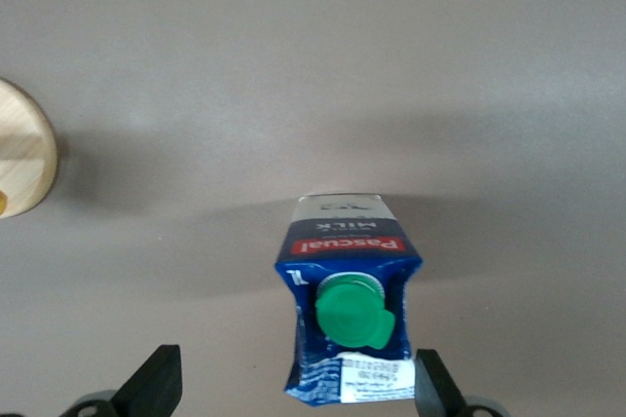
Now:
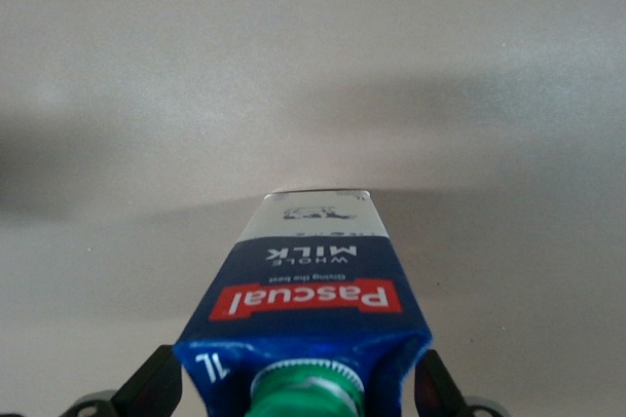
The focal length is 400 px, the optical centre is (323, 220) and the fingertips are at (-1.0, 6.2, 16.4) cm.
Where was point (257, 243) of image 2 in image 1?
[308, 221]
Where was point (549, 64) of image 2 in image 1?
[516, 101]
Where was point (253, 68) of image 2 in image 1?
[294, 101]
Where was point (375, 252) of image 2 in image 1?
[387, 225]
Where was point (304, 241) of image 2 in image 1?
[340, 220]
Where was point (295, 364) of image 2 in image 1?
[344, 274]
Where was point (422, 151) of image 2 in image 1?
[422, 166]
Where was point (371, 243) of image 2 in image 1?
[384, 221]
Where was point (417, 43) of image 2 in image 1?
[418, 85]
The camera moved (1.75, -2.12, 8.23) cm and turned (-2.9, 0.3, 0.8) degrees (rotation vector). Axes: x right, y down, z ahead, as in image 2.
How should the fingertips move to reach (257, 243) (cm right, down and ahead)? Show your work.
Same point in image 1: (308, 221)
Lens distortion: small
Without the rotation = (308, 221) rotated by (2.9, -0.3, -0.8) degrees = (306, 201)
Disparity in x = 306 - 257 = 49 px
Pixels from centre = 306 - 323 = -17 px
Depth = (focal length · move right - pixels from centre · move ahead) / disparity = (400 · 1.75 - (-17) · 8.23) / 49 = (700 - (-139.91)) / 49 = 839.91 / 49 = 17.1 cm
Right of the camera = (x - centre x) · depth / focal length = (257 - 323) · 17.1 / 400 = -2.8 cm
Down from the camera = (y - centre y) · depth / focal length = (243 - 220) · 17.1 / 400 = 1.0 cm
From the fingertips = (right, down, depth) - fingertips = (-2.8, 1.0, 17.1) - (-1.0, 6.2, 16.4) = (-1.8, -5.2, 0.7) cm
Between the fingers? no
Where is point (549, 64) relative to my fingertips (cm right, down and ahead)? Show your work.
Same point in image 1: (516, 101)
Lens distortion: small
Without the rotation = (516, 101) rotated by (2.9, -0.3, -0.8) degrees = (515, 76)
Disparity in x = 515 - 549 = -34 px
Pixels from centre = 515 - 323 = 192 px
Depth = (focal length · move right - pixels from centre · move ahead) / disparity = (400 · 1.75 - 192 · 8.23) / (-34) = (700 - 1580.16) / (-34) = -880.16 / (-34) = 25.9 cm
Right of the camera ≈ 14.8 cm
Down from the camera ≈ -10.2 cm
From the fingertips = (right, down, depth) - fingertips = (14.8, -10.2, 25.9) - (-1.0, 6.2, 16.4) = (15.8, -16.4, 9.5) cm
Between the fingers? no
